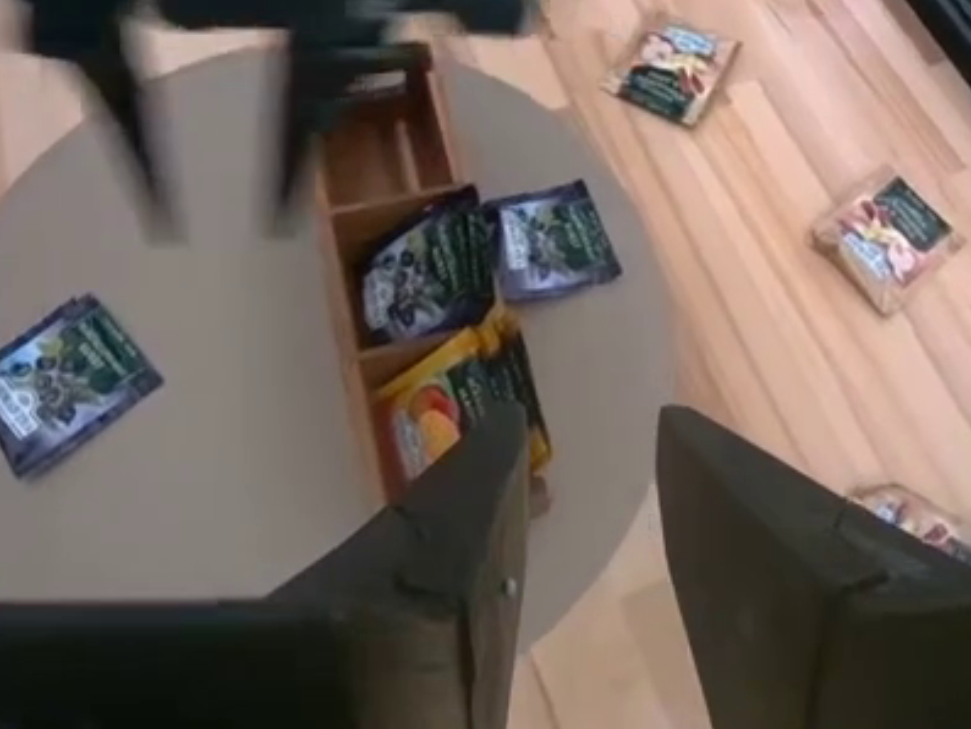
Input: Suppose the picture is reflected across a vertical line. Would the dark tea packet at (72, 373) then sit to the left or right of the brown tea packet at (881, 236)?
A) right
B) left
Output: A
Input: Reading the picture downward from its upper edge, which comes last, the dark tea packet at (72, 373) or the brown tea packet at (881, 236)?
A) the dark tea packet
B) the brown tea packet
Output: A
Input: Mirror this picture across its vertical midline: is the dark tea packet at (72, 373) now left or right of centre?
A) right
B) left
Output: A
